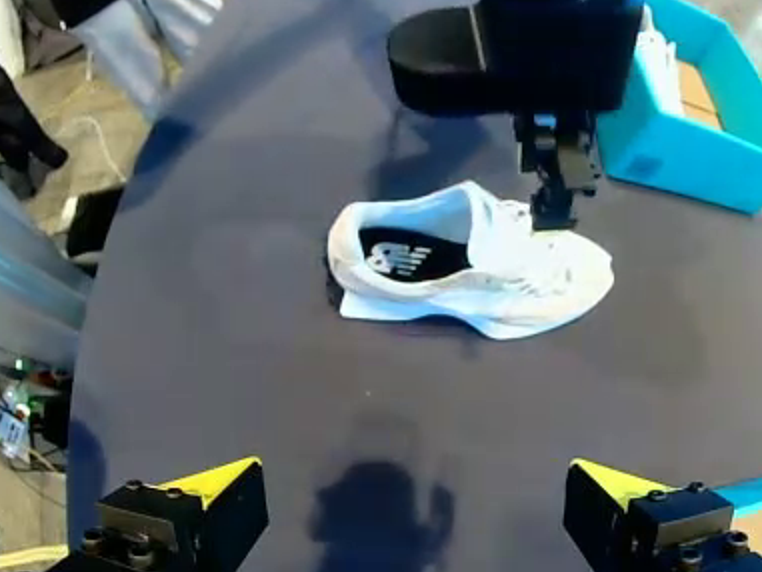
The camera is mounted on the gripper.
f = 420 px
If the shoebox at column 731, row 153 were exchanged with the shoe, would the shoebox have to travel leftward in the camera's view?
(A) yes (B) no
Answer:
(A) yes
Suppose the shoebox is to be moved into the black insole's column of the photo. Is the needed shift toward the right?
(A) no (B) yes
Answer:
(A) no
If the photo is rotated 90 degrees clockwise, which ends up farther left: the shoebox or the black insole?
(A) the black insole (B) the shoebox
Answer:
(A) the black insole
If fog creeps into the image from the bottom edge, which of the black insole or the shoebox is swallowed first?
(A) the shoebox (B) the black insole
Answer:
(B) the black insole
